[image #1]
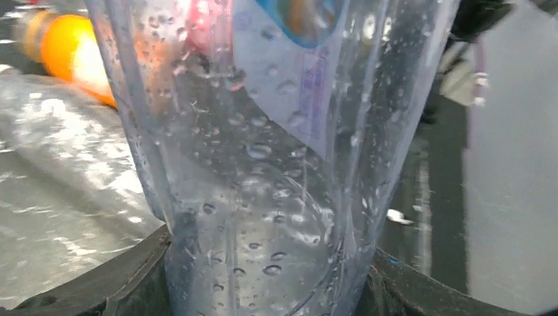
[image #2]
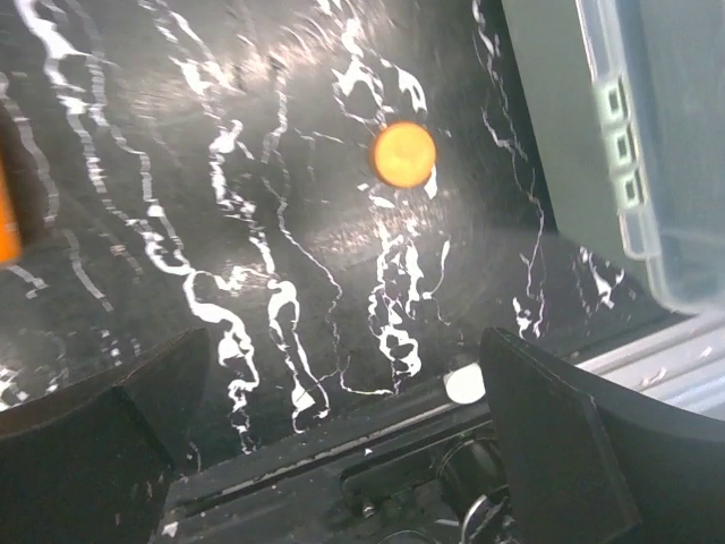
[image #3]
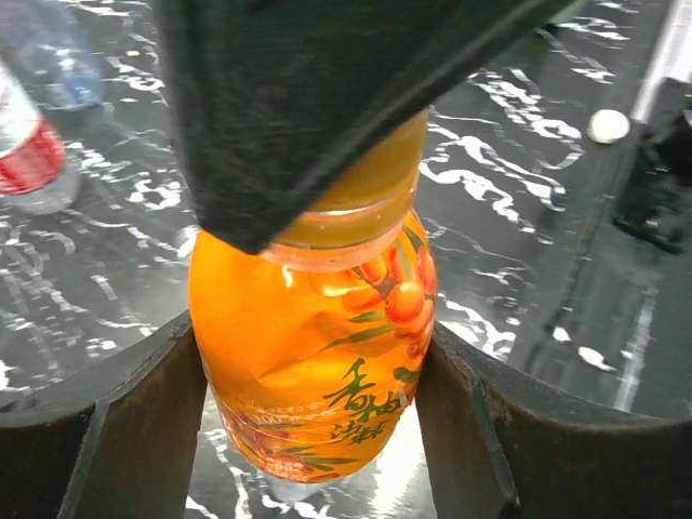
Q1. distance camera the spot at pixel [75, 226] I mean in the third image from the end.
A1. 0.301 metres.

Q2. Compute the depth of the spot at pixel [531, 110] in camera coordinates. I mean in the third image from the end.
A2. 0.573 metres.

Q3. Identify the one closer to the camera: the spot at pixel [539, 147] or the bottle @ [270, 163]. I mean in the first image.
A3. The bottle @ [270, 163].

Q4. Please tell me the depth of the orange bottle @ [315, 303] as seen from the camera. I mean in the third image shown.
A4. 0.094 metres.

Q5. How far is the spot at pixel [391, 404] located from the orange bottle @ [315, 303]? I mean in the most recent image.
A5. 0.043 metres.

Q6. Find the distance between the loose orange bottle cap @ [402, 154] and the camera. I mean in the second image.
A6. 0.297 metres.

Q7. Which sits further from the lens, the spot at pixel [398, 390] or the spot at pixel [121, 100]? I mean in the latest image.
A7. The spot at pixel [121, 100].

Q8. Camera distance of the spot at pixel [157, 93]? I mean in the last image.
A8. 0.445 metres.

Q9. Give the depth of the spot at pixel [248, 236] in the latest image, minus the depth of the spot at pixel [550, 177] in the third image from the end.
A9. -0.456 metres.

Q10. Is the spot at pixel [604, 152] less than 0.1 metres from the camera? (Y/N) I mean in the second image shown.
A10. N.

